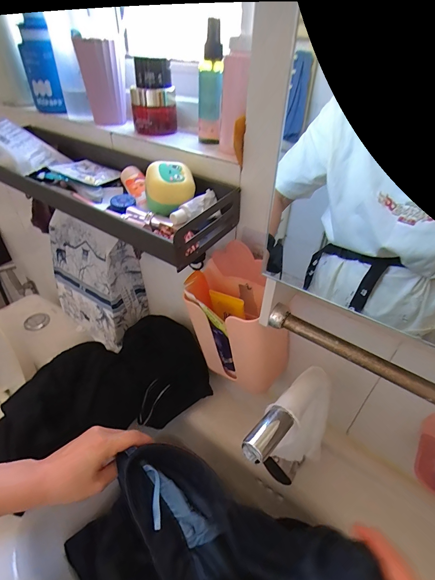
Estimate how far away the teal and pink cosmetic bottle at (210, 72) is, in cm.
42.3
